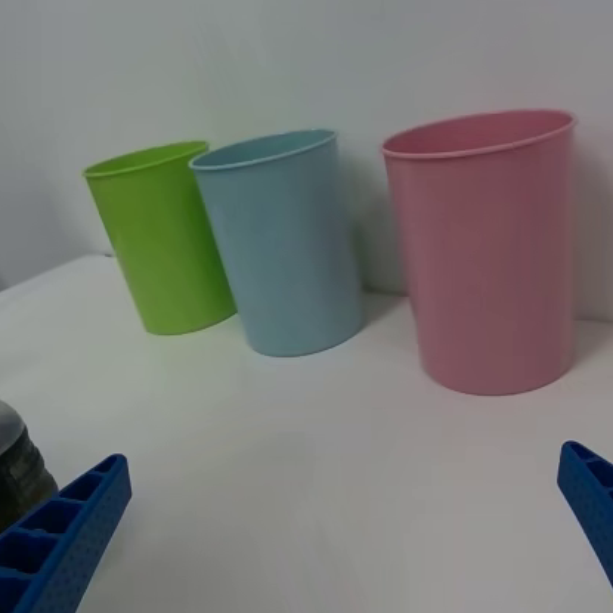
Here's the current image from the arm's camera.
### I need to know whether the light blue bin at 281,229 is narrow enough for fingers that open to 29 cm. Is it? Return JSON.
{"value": true}

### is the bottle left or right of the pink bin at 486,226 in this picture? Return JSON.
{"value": "left"}

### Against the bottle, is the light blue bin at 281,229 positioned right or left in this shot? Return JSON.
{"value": "right"}

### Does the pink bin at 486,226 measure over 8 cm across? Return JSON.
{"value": true}

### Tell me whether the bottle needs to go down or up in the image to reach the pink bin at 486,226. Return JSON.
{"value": "up"}

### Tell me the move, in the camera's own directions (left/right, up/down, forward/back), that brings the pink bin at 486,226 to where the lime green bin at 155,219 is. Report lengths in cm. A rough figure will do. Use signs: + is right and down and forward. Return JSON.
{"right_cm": -34, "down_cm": -4, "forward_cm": 25}

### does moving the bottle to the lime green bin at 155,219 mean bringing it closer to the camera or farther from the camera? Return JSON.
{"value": "farther"}

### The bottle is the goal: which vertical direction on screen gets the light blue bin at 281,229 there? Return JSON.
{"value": "down"}

